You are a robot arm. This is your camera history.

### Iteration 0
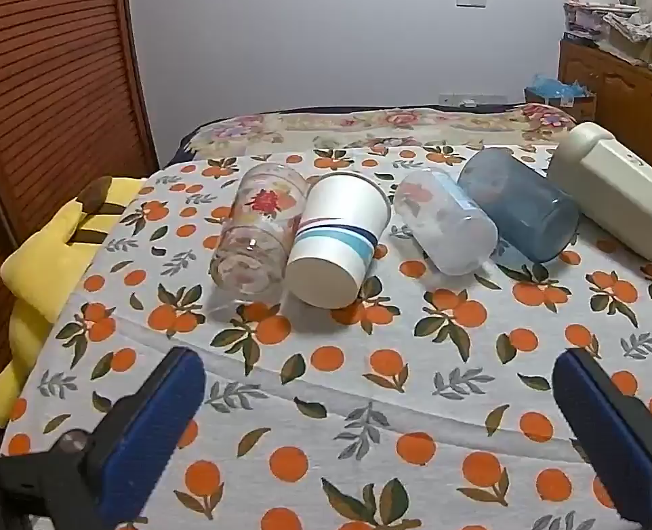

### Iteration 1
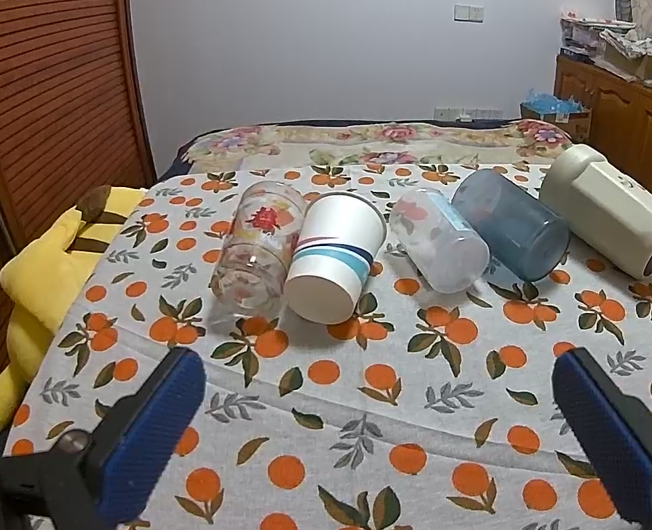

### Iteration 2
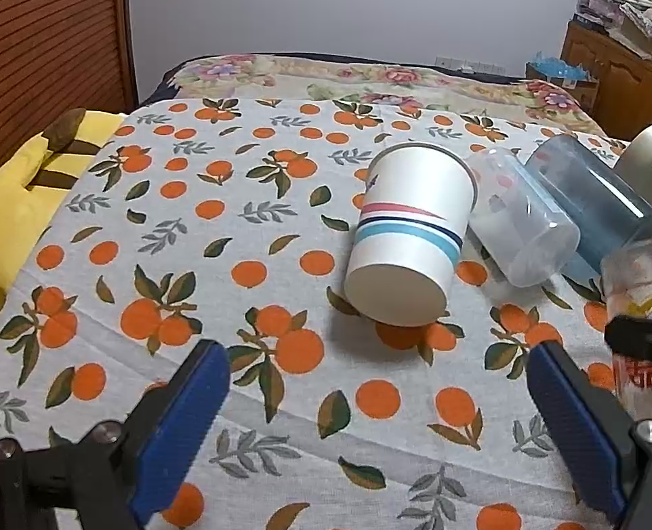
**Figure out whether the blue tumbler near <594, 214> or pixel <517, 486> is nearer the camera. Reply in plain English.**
Of pixel <517, 486> and the blue tumbler near <594, 214>, the camera is closer to pixel <517, 486>.

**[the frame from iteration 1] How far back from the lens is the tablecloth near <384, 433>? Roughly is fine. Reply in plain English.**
The camera is separated from the tablecloth near <384, 433> by 23 centimetres.

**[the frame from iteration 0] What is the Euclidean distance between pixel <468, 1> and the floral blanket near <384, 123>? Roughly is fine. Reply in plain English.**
Pixel <468, 1> and the floral blanket near <384, 123> sit about 118 centimetres from each other.

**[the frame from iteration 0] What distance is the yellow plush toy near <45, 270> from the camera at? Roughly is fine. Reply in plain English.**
Looking through the camera, the yellow plush toy near <45, 270> is about 47 centimetres away.

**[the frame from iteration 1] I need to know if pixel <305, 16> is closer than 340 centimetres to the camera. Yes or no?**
yes

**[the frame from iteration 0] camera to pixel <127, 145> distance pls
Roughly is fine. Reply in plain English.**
Along the camera's viewing axis, pixel <127, 145> is 115 centimetres out.

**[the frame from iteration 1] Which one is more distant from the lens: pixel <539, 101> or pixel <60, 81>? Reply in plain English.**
Between pixel <539, 101> and pixel <60, 81>, the object deeper in the scene is pixel <539, 101>.

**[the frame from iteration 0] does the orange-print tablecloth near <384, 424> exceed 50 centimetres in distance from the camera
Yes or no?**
no

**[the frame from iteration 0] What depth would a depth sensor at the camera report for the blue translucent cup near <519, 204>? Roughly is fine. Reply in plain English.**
The image puts the blue translucent cup near <519, 204> at a depth of 30 centimetres.

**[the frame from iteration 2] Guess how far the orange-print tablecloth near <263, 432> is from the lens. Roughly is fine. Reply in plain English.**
The scene depth at the orange-print tablecloth near <263, 432> is 18 centimetres.

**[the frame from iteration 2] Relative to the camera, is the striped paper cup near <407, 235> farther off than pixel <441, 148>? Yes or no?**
no

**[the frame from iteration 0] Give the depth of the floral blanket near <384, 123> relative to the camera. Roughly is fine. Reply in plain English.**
The image puts the floral blanket near <384, 123> at a depth of 138 centimetres.

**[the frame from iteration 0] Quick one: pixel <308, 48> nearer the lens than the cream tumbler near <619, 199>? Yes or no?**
no

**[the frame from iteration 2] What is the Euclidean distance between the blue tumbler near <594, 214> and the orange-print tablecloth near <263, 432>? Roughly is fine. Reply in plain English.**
Measured in 3D, the distance from the blue tumbler near <594, 214> to the orange-print tablecloth near <263, 432> is 24 centimetres.

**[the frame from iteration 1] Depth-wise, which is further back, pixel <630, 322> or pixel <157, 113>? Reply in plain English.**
Out of pixel <630, 322> and pixel <157, 113>, the one further from the camera is pixel <157, 113>.

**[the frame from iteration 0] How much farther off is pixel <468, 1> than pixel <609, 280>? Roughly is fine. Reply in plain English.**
Pixel <468, 1> is farther from the camera than pixel <609, 280> by 155 centimetres.

